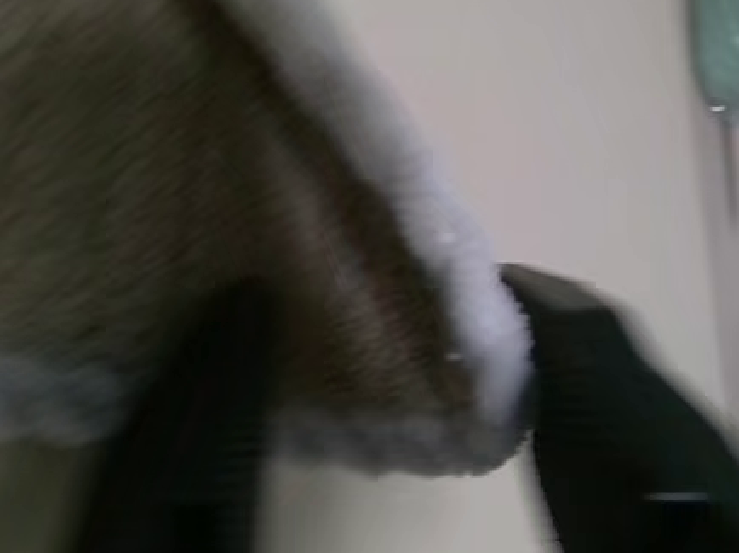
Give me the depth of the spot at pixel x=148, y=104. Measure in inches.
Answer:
3.3
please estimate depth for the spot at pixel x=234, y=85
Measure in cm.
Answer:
9.0
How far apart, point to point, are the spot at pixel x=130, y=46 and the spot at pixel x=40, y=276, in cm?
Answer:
3.1
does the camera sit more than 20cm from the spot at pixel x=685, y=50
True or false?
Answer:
true
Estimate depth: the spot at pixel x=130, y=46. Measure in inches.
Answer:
3.2
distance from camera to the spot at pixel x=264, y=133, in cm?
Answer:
9.2
